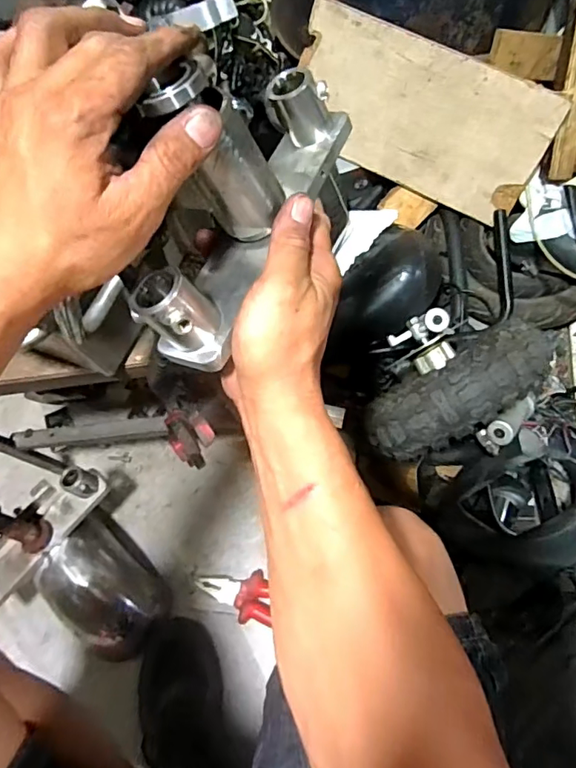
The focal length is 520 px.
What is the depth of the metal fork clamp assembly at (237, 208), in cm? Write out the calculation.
Endpoints: (305, 71), (200, 372)
Real size ≈ 19.3 cm
Size in pixels = √((305 − 200)² + (372 − 71)²) = 319 px
Depth = focal length × real size ÷ size in pixels = 520 × 19.3 ÷ 319 = 31.5 cm
